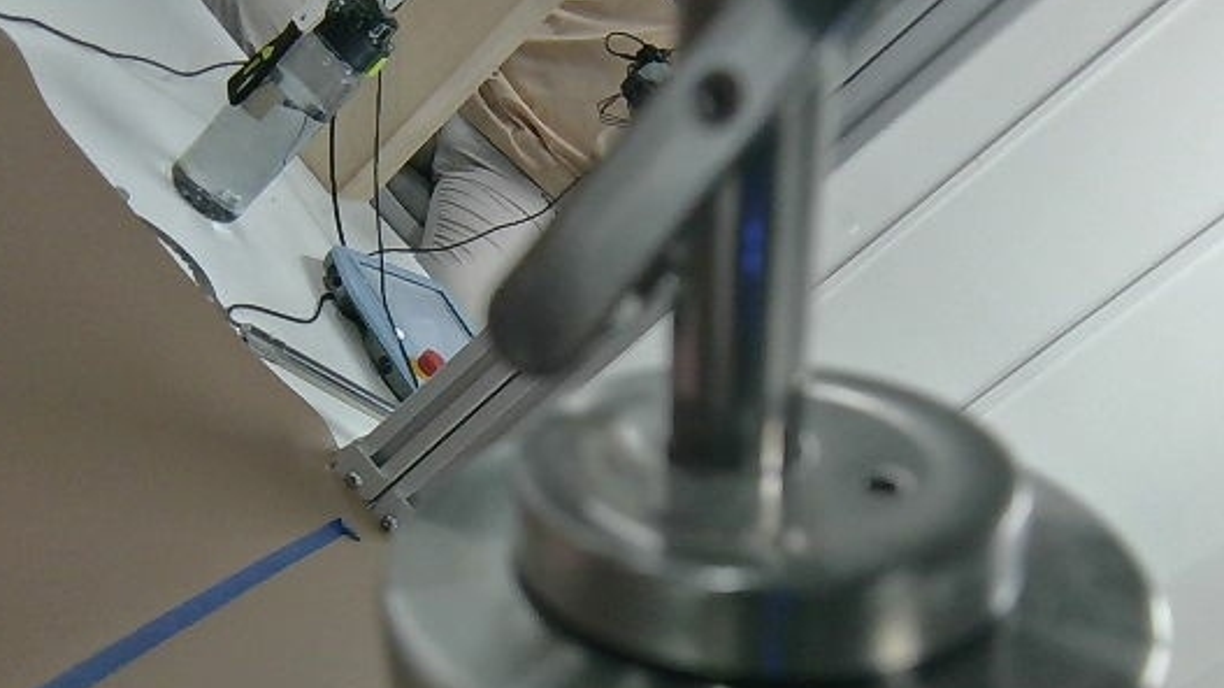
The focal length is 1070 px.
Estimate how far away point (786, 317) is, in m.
0.128
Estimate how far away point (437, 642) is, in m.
0.130
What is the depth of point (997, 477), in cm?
13.3
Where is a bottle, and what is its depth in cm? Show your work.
Location: (293, 84)
Edge pixels: (185, 199), (374, 0)
Size in pixels = sqrt((374 - 185)^2 + (199 - 0)^2) = 274 px
True size: about 24.2 cm
Depth = focal length * true size / size in pixels = 1070 * 24.2 / 274 = 94.5 cm
